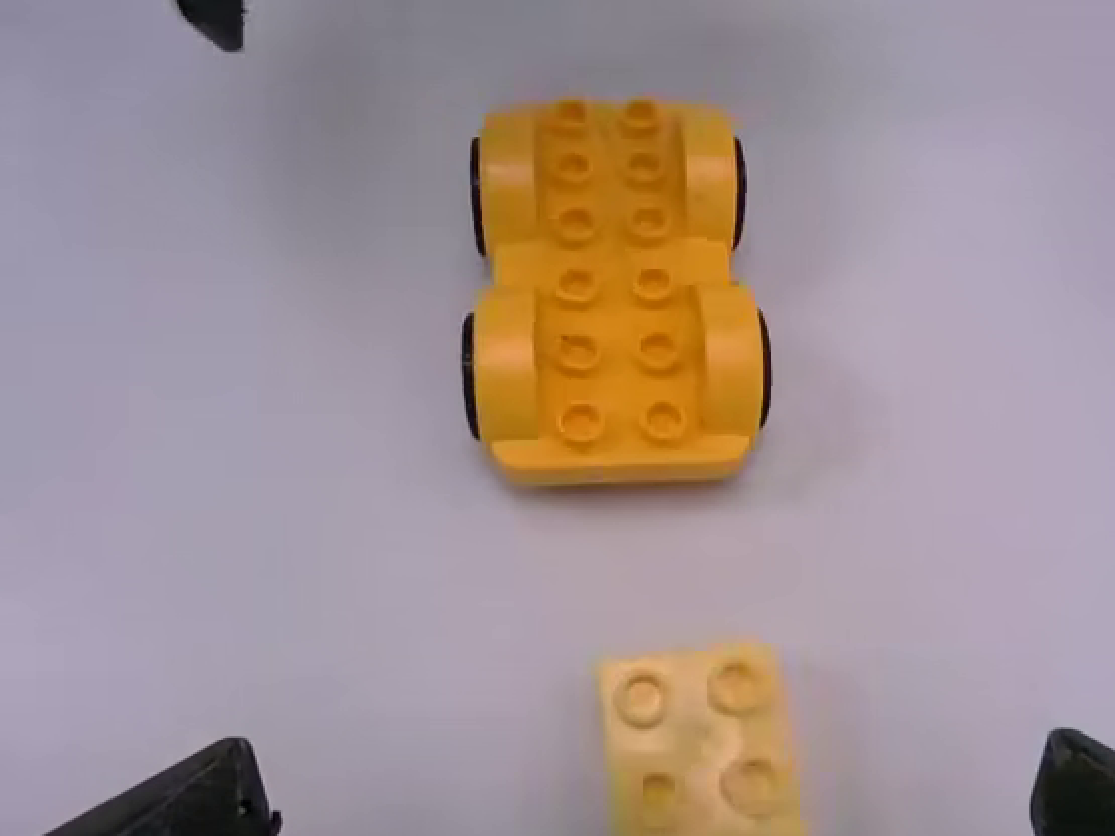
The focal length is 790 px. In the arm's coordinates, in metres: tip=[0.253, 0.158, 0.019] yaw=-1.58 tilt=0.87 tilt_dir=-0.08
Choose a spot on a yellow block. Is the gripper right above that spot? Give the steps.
Yellow block: at (708, 806)
Where the gripper would land: (635, 795)
Offset right in the image ≈ 0.012 m
Offset up in the image ≈ -0.002 m
Image right, in the arm's axes = (cos(yaw), sin(yaw)) = (cos(-1.58), sin(-1.58)) = (-0.009, -1.000)
Image up, in the arm's axes = (-sin(yaw), cos(yaw)) = (1.000, -0.009)
Move = offset right × image right + offset up × image up = 0.012 × (-0.009, -1.000) + (-0.002) × (1.000, -0.009) = (-0.002, -0.012) m
Goal = tip + move = (0.253, 0.158) + (-0.002, -0.012) = (0.251, 0.146) m
Length of the move = √((-0.002)² + (-0.012)²) = 0.012 m
Lined up (within 0.02 m)? 0.012 < 0.02, so yes
